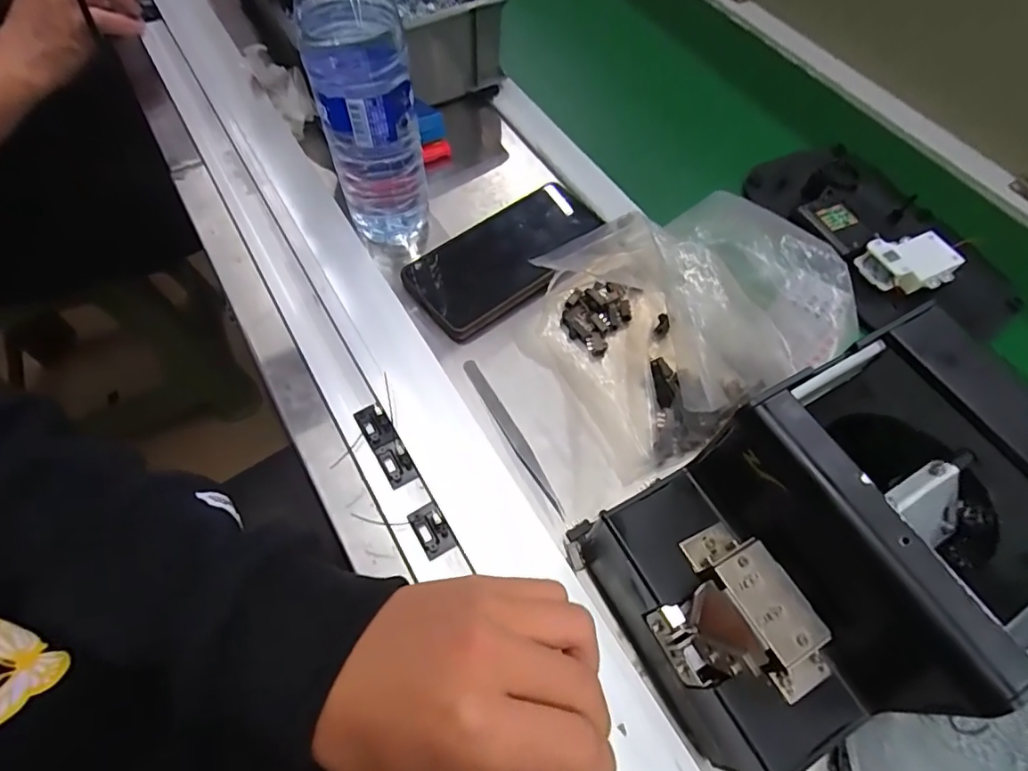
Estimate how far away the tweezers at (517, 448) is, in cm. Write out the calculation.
Opposite edges: (465, 361), (564, 516)
Actual size across the view ≈ 12.6 cm
Size in pixels = √((564 − 465)² + (516 − 361)²) = 184 px
Focal length ≈ 540 px
Distance = focal length × actual size ÷ size in pixels = 540 × 12.6 ÷ 184 = 37.0 cm
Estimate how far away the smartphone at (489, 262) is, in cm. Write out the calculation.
Opposite edges: (427, 313), (588, 207)
Actual size across the view ≈ 15.6 cm
Size in pixels = √((588 − 427)² + (313 − 207)²) = 193 px
Distance = focal length × actual size ÷ size in pixels = 540 × 15.6 ÷ 193 = 43.6 cm
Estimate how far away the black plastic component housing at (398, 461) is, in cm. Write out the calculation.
Opposite edges: (386, 443), (407, 483)
Actual size across the view ≈ 2.7 cm
Size in pixels = √((407 − 386)² + (483 − 443)²) = 45 px
Distance = focal length × actual size ÷ size in pixels = 540 × 2.7 ÷ 45 = 32.4 cm
